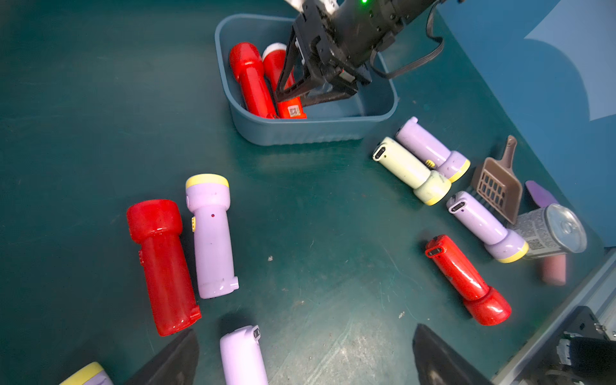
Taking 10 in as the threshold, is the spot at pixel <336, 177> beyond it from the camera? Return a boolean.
True
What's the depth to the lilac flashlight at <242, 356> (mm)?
195
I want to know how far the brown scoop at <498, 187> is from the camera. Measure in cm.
39.9
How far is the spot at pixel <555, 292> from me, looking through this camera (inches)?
14.2
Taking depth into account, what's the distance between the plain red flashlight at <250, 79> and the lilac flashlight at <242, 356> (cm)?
29.5
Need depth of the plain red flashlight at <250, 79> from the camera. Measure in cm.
28.2
